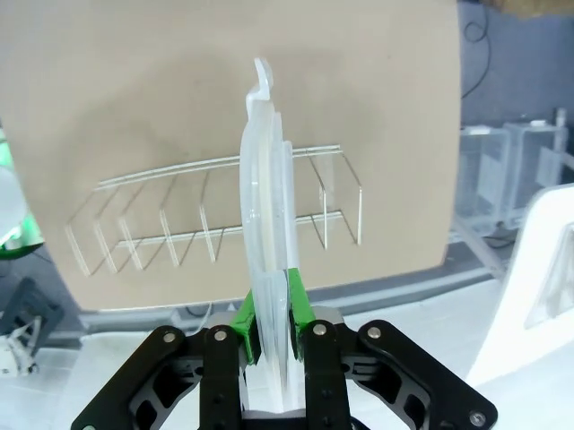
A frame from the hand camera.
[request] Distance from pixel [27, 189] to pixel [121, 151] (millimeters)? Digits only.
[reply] 175
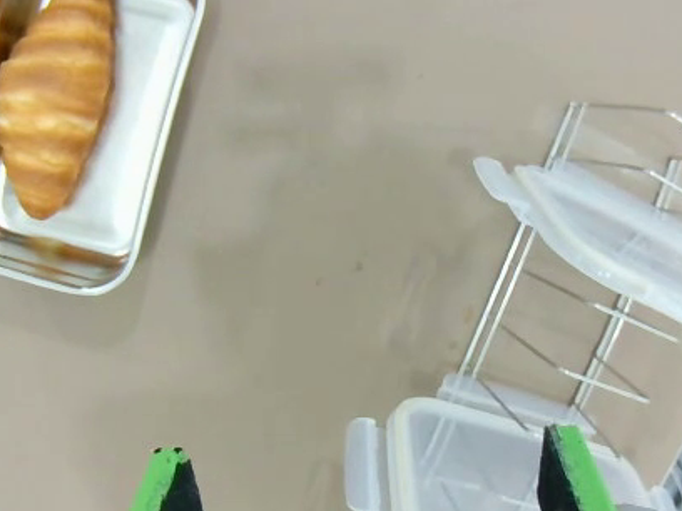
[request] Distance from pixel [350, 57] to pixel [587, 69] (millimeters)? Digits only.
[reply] 156
